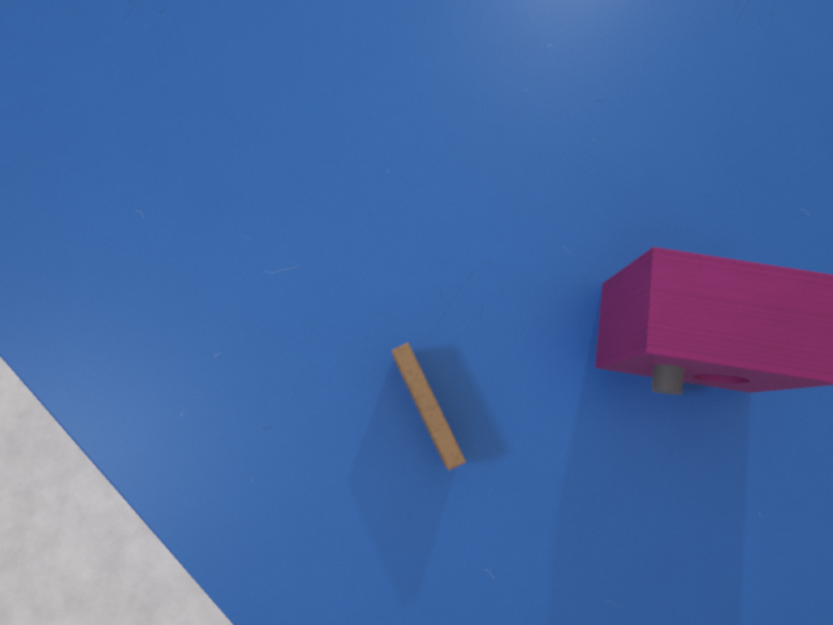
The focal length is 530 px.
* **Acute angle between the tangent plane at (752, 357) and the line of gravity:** 90°
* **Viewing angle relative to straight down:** 12°
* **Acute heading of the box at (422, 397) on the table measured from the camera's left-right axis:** 64°
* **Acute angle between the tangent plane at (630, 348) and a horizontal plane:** 90°
